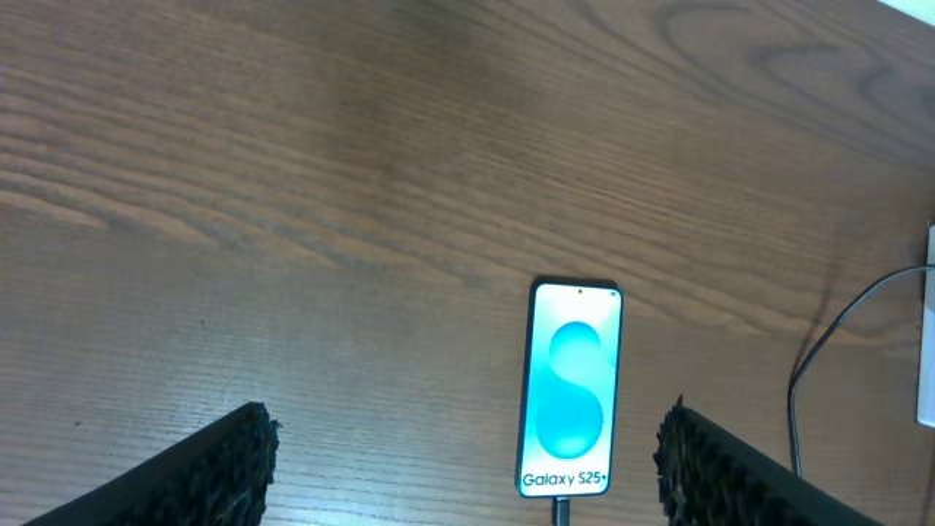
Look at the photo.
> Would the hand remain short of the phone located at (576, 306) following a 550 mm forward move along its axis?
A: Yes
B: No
B
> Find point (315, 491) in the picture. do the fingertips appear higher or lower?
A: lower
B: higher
B
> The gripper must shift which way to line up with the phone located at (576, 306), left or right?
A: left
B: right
B
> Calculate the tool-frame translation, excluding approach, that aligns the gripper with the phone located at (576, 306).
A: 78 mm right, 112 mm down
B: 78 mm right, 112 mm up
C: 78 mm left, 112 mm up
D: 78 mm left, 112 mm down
A
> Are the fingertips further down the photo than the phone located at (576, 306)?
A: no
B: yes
B
